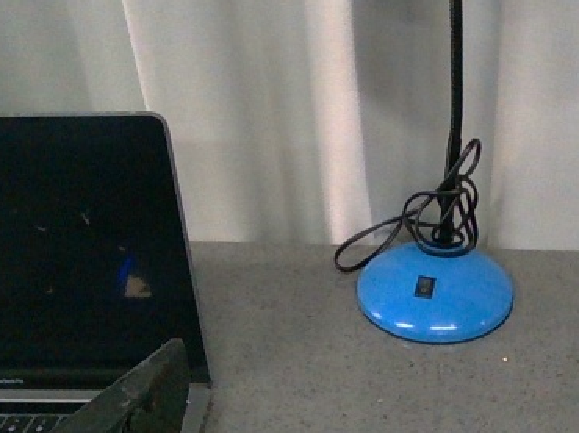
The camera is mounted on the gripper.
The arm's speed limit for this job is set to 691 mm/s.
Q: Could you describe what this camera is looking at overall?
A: A laptop with a dark screen stands open on the left of a speckled grey surface, with a dark object poking in at the bottom in front of it. On the right is a lamp with a round, glossy blue base and a black stem, its black cord bundled around the stem. Pale curtains hang behind everything.
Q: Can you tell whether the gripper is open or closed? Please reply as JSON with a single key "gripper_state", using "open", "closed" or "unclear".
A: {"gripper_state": "unclear"}
Q: right shift needed to reach the blue desk lamp near <435, 288>? True or false?
A: True.
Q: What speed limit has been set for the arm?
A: 691 mm/s
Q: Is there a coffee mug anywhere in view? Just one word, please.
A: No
